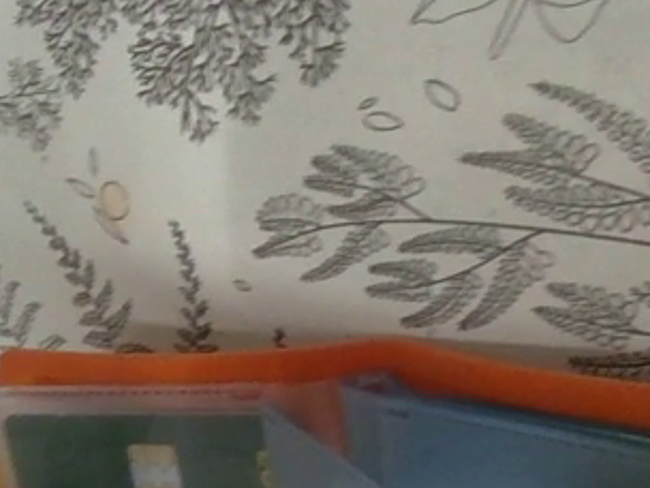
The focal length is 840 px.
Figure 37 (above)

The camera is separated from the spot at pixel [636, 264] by 9.9 centimetres.
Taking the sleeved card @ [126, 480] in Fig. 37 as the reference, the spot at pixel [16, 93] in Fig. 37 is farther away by 3.4 centimetres.
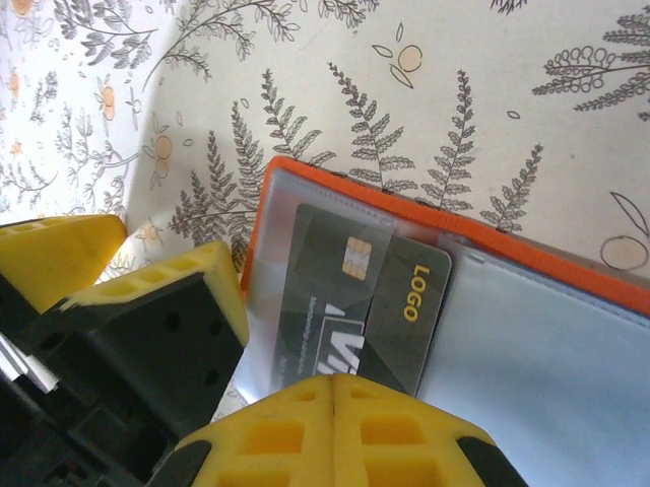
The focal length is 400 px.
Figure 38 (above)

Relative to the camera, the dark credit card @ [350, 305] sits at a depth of 12.9 centimetres.
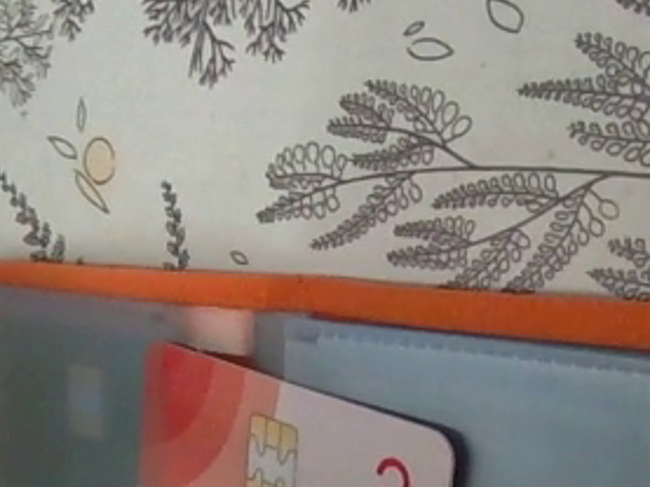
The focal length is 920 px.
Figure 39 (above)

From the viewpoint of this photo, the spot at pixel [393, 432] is 9.8 centimetres away.
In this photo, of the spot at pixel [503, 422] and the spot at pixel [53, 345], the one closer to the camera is the spot at pixel [503, 422].
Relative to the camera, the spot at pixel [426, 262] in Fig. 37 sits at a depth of 11.8 centimetres.
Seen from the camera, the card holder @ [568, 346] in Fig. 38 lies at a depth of 9.4 centimetres.
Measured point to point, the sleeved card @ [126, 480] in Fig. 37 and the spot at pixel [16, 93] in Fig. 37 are 8.2 centimetres apart.
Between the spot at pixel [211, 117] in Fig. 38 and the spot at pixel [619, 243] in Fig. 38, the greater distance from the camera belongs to the spot at pixel [211, 117] in Fig. 38.
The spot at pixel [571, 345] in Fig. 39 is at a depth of 9.2 centimetres.
